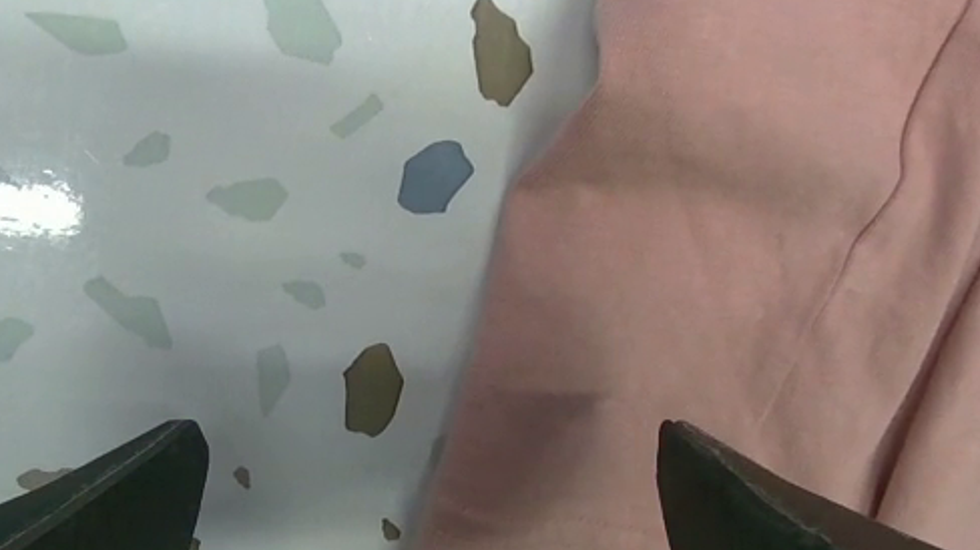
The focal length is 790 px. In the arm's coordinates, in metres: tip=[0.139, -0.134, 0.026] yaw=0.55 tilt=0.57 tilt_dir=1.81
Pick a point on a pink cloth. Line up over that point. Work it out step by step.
Pink cloth: at (804, 237)
Going straight down, the gripper lands at: (415, 403)
Offset right in the image ≈ 0.085 m
Offset up in the image ≈ 0.033 m
Image right, in the arm's axes = (cos(yaw), sin(yaw)) = (cos(0.55), sin(0.55)) = (0.853, 0.523)
Image up, in the arm's axes = (-sin(yaw), cos(yaw)) = (-0.523, 0.853)
Move = offset right × image right + offset up × image up = 0.085 × (0.853, 0.523) + 0.033 × (-0.523, 0.853) = (0.055, 0.073) m
Target = tip + move = (0.139, -0.134) + (0.055, 0.073) = (0.194, -0.061) m
Distance to move = √(0.055² + 0.073²) = 0.091 m
Lined up before moving (within 0.02 m)? 0.091 ≥ 0.02, so no
